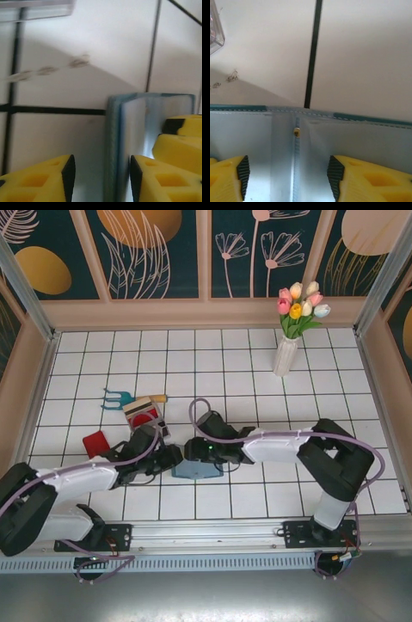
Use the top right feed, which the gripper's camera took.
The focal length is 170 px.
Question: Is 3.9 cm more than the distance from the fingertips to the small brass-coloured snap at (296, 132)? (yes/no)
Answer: yes

